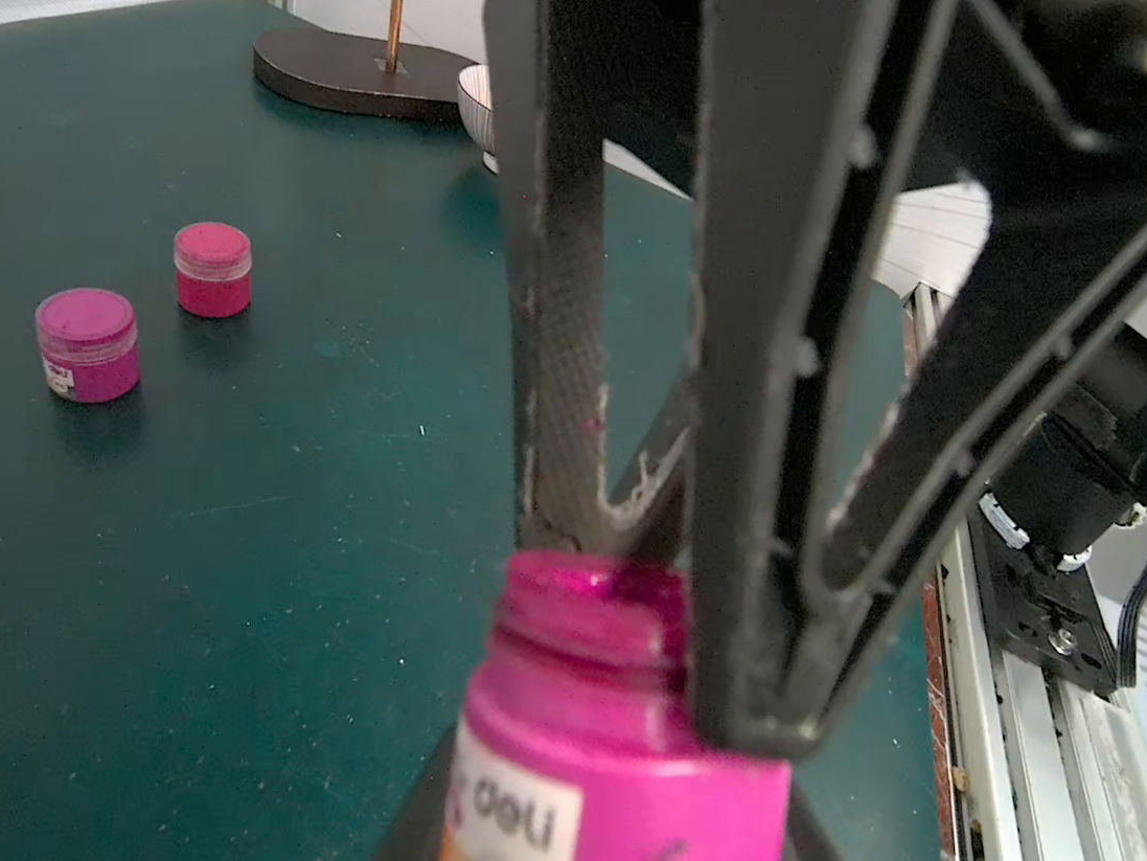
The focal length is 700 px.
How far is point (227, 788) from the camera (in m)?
0.213
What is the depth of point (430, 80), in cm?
62.7
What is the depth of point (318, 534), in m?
0.286
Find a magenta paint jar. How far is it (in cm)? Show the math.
Location: (629, 841)
Endpoints: (449, 775), (786, 817)
Span in the image = √((786 - 449)² + (817 - 775)²) = 340 px
Actual span ≈ 3.2 cm
Depth = focal length × actual span / span in the image = 700 × 3.2 / 340 = 6.6 cm
